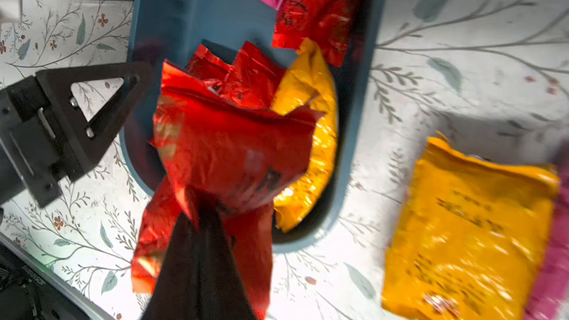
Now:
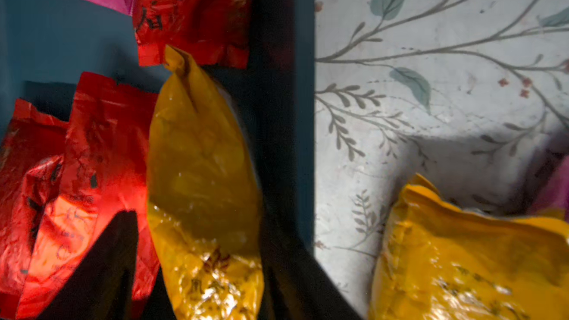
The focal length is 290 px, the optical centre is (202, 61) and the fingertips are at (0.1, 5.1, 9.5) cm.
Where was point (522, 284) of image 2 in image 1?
[501, 205]
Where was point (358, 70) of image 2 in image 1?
[401, 56]
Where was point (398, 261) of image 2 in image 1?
[412, 190]
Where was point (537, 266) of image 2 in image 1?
[516, 196]
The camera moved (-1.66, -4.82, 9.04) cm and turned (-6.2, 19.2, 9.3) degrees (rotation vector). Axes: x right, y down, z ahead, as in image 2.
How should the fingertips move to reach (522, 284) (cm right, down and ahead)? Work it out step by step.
In image 1: (501, 205)
Lens distortion: small
Corrected for the turn = (501, 205) rotated by (6.2, -19.2, -9.3) degrees = (353, 110)
Disparity in y = 110 - 284 = -174 px
Pixels from centre = 110 - 61 = 49 px
Depth = (focal length * move down - pixels from centre * move ahead) / disparity = (290 * (-4.82) - 49 * 9.04) / (-174) = (-1397.8 - 442.96) / (-174) = -1840.76 / (-174) = 10.6 cm
Right of the camera ~ 11.7 cm
Down from the camera ~ 7.6 cm
From the fingertips = (right, down, depth) - fingertips = (11.7, 7.6, 10.6) - (0.1, 5.1, 9.5) = (11.6, 2.5, 1.1) cm
Would closing now pinch that exact spot? no
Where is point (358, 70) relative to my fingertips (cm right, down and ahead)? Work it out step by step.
In image 1: (401, 56)
Lens distortion: small
Corrected for the turn = (401, 56) rotated by (6.2, -19.2, -9.3) degrees = (278, 7)
Disparity in x = 278 - 358 = -80 px
Pixels from centre = 278 - 202 = 76 px
Depth = (focal length * move right - pixels from centre * move ahead) / disparity = (290 * (-1.66) - 76 * 9.04) / (-80) = (-481.4 - 687.04) / (-80) = -1168.44 / (-80) = 14.6 cm
Right of the camera = (x - centre x) * depth / focal length = (358 - 202) * 14.6 / 290 = 7.9 cm
Down from the camera = (y - centre y) * depth / focal length = (70 - 61) * 14.6 / 290 = 0.5 cm
From the fingertips = (right, down, depth) - fingertips = (7.9, 0.5, 14.6) - (0.1, 5.1, 9.5) = (7.8, -4.6, 5.1) cm
Would closing now pinch that exact spot? no
